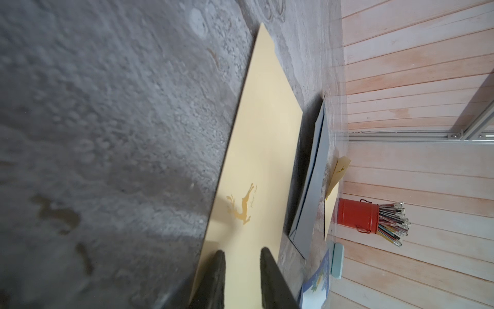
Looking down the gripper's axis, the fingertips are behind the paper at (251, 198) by 3.2 centimetres.
